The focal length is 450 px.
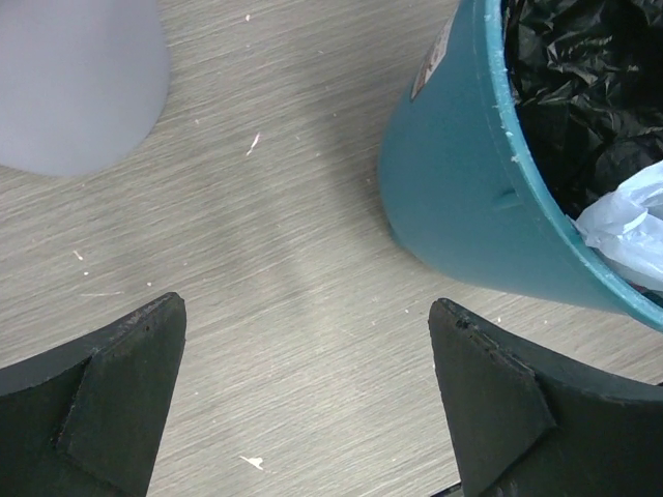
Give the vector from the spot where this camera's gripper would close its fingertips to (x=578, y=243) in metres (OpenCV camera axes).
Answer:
(0.096, -0.020, 0.013)

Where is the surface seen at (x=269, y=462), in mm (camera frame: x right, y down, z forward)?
(-57, 197, 407)

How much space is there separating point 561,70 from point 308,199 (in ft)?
0.806

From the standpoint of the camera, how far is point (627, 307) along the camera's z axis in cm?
16.7

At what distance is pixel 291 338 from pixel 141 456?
0.308m

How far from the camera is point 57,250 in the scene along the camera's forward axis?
1.269 ft

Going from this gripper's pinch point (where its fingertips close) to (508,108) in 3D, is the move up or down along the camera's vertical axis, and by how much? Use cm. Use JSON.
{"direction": "up", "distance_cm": 6.8}

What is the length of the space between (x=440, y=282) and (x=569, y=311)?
0.141 metres

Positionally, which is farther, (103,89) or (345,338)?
(345,338)

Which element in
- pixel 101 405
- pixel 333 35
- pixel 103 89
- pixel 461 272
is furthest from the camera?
pixel 333 35

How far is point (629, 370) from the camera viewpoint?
0.468 meters

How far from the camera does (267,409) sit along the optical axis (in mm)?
409

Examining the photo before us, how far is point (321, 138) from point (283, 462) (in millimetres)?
306

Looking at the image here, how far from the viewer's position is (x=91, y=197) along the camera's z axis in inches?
15.51

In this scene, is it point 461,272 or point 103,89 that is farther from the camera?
point 461,272

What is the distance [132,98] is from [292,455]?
0.332 m

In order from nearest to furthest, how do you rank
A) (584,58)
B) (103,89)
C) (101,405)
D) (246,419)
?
(101,405), (584,58), (103,89), (246,419)

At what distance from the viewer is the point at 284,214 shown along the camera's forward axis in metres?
0.420

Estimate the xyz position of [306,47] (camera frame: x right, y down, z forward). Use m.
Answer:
(-0.025, -0.195, 0.432)

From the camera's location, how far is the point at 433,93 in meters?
0.238

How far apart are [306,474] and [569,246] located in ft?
1.128

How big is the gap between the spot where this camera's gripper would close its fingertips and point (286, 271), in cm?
27.1

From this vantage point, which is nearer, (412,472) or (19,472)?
(19,472)

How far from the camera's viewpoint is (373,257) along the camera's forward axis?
43.2 centimetres

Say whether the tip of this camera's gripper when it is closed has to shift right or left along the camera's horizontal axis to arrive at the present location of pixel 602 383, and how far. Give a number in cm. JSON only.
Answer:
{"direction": "right", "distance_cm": 5.5}

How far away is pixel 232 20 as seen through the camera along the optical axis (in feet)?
1.385

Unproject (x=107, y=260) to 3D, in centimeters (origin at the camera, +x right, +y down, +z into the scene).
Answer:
(-20.2, 1.1, 39.3)
